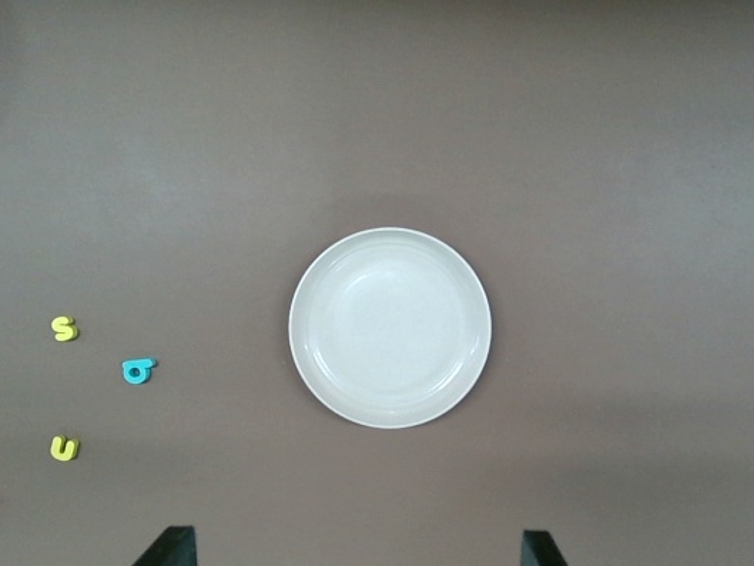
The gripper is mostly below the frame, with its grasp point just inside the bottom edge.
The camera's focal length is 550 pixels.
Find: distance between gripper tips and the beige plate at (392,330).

That's about 0.403 m.

